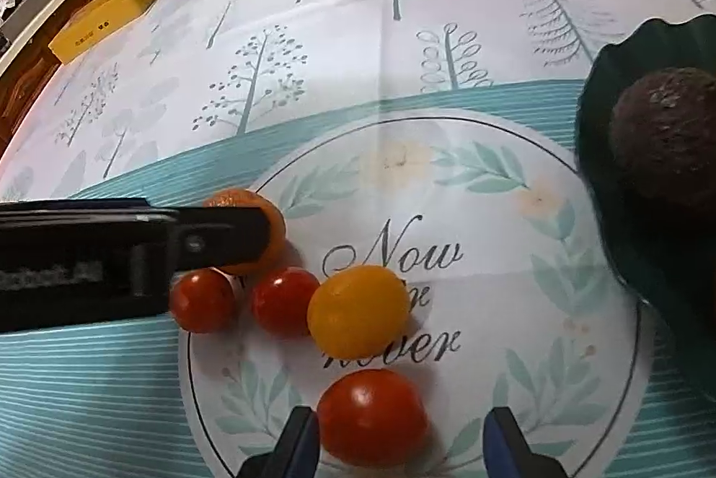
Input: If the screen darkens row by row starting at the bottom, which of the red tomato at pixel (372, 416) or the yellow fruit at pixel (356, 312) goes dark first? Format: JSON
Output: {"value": "the red tomato"}
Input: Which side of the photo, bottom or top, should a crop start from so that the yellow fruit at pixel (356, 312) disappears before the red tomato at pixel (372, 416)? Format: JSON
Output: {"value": "top"}
